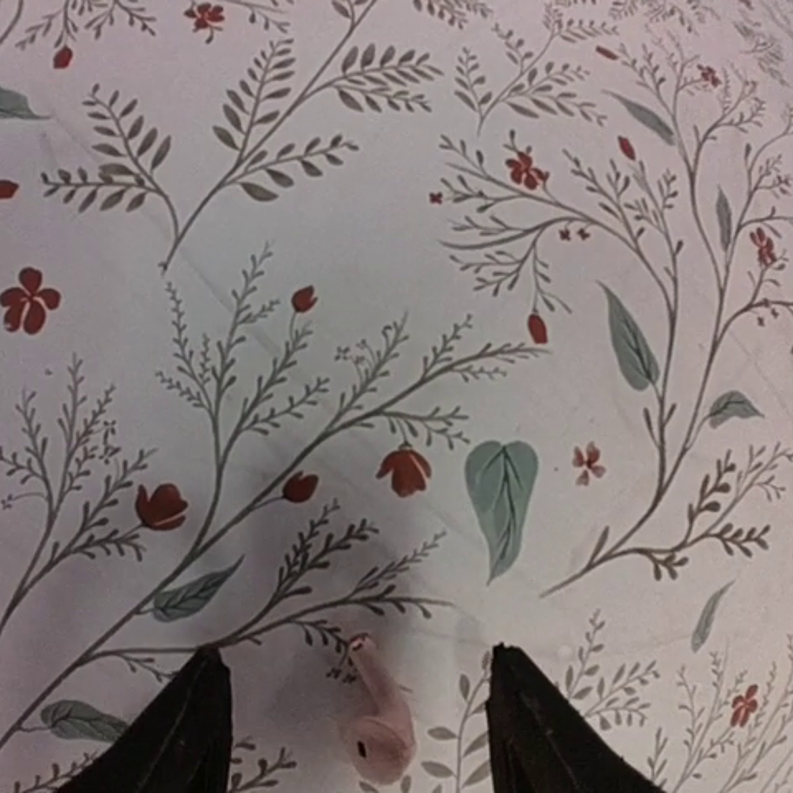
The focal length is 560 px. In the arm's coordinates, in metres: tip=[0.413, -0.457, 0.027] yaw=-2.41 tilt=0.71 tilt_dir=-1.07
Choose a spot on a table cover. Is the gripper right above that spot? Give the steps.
Table cover: at (332, 217)
Going straight down, the gripper lands at: (340, 648)
Gap right in the image: about -0.002 m
Gap up in the image: about 0.104 m
Image right, in the arm's axes = (cos(yaw), sin(yaw)) = (cos(-2.41), sin(-2.41)) = (-0.744, -0.668)
Image up, in the arm's axes = (-sin(yaw), cos(yaw)) = (0.668, -0.744)
Move = gap right * image right + gap up * image up = -0.002 * (-0.744, -0.668) + 0.104 * (0.668, -0.744) = (0.071, -0.076) m
Target = tip + move = (0.413, -0.457) + (0.071, -0.076) = (0.484, -0.533) m
Length of the move = sqrt(0.071^2 + (-0.076)^2) = 0.104 m
Lined up (within 0.02 m)? 0.104 >= 0.02, so no
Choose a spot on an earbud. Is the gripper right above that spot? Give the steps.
Earbud: at (380, 734)
Going straight down, the gripper lands at: (340, 648)
Gap right in the image: about 0.010 m
Gap up in the image: about -0.022 m
Image right, in the arm's axes = (cos(yaw), sin(yaw)) = (cos(-2.41), sin(-2.41)) = (-0.744, -0.668)
Image up, in the arm's axes = (-sin(yaw), cos(yaw)) = (0.668, -0.744)
Move = gap right * image right + gap up * image up = 0.010 * (-0.744, -0.668) + (-0.022) * (0.668, -0.744) = (-0.022, 0.010) m
Target = tip + move = (0.413, -0.457) + (-0.022, 0.010) = (0.391, -0.447) m
Length of the move = sqrt((-0.022)^2 + 0.010^2) = 0.024 m
Lined up (within 0.02 m)? 0.024 >= 0.02, so no
